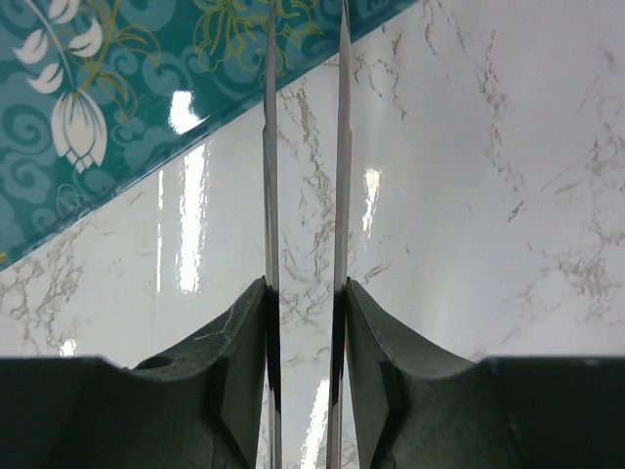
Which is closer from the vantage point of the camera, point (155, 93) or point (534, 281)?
point (155, 93)

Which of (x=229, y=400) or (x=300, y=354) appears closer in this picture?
(x=229, y=400)

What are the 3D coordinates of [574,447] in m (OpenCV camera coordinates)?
(0.021, 0.017, 0.030)

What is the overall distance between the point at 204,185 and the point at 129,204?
48 mm

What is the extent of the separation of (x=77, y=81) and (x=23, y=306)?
0.514ft

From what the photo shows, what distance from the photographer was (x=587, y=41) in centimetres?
18.4

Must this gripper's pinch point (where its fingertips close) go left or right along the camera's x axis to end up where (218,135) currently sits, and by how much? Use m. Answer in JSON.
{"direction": "left", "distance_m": 0.048}

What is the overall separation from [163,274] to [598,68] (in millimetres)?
263

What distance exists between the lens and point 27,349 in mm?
266

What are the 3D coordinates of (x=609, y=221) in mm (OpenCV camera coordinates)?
(170, -8, 214)

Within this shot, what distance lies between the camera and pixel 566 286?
23.0 centimetres

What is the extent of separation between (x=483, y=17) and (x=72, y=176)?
23.3cm

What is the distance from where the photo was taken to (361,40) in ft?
0.616

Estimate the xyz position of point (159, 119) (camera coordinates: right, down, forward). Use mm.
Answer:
(-80, -62, 202)

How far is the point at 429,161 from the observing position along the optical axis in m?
0.207

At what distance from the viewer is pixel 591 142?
20.0 cm

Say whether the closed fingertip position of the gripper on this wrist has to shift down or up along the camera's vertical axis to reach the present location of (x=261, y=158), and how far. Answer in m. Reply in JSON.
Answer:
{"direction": "up", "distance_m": 0.063}

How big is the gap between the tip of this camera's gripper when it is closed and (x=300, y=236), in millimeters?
80

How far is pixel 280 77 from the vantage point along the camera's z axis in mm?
191

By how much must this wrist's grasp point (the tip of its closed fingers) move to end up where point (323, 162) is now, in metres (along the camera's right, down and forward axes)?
(0.009, -0.061, 0.061)

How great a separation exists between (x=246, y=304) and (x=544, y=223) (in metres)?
0.185

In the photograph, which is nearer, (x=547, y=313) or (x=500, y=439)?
(x=500, y=439)

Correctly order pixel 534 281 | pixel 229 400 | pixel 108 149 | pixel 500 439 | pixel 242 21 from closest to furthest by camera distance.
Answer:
pixel 500 439 < pixel 229 400 < pixel 242 21 < pixel 108 149 < pixel 534 281

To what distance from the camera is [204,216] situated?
22.4cm

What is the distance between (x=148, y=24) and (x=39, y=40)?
0.057 m

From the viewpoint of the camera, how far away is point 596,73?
0.617ft

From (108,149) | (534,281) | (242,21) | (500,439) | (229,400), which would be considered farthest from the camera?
(534,281)
